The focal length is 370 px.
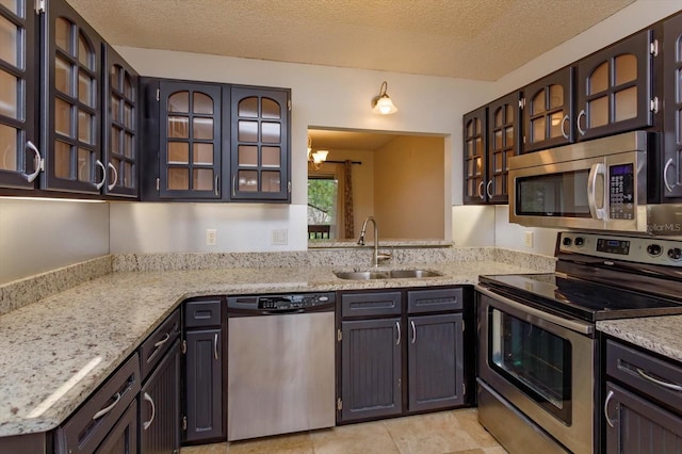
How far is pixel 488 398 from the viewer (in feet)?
6.72

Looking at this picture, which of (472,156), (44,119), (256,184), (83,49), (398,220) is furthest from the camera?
(398,220)

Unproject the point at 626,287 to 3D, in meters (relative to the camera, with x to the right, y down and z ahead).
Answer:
(1.33, 0.28, 1.72)

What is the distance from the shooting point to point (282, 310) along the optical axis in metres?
1.98

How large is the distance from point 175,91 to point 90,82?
61cm

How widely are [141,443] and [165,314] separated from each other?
453 mm

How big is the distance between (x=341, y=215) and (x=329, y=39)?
14.6ft

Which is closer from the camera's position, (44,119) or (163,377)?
(44,119)

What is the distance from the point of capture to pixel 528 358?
1.79 m

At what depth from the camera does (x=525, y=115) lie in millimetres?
2166

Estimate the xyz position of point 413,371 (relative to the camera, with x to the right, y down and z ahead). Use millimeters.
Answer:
(426, 842, 2152)

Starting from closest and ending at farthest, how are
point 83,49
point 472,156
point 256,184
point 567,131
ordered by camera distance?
point 83,49
point 567,131
point 256,184
point 472,156

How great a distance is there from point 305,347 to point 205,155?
1.26 m

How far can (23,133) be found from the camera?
3.73 ft

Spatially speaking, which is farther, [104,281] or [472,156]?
[472,156]

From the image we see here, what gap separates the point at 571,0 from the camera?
1891 mm

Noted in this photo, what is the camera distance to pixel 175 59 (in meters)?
2.47

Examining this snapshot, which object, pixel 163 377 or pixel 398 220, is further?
pixel 398 220

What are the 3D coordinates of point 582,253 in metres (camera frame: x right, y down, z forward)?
(1.31, 0.14, 2.00)

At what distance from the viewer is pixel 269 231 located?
2604mm

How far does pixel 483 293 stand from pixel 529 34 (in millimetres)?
1590

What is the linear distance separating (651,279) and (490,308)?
72cm

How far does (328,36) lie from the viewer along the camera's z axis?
2271mm
